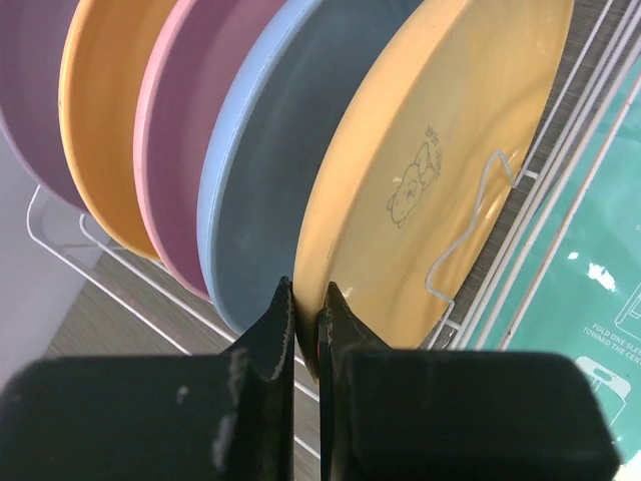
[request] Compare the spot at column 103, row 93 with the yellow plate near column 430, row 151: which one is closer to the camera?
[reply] the yellow plate near column 430, row 151
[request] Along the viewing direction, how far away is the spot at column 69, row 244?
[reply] about 0.383 meters
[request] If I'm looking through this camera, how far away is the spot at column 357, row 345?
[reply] about 0.087 meters
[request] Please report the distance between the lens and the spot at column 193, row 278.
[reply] about 0.194 meters
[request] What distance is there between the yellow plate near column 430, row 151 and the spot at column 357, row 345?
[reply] about 0.092 meters
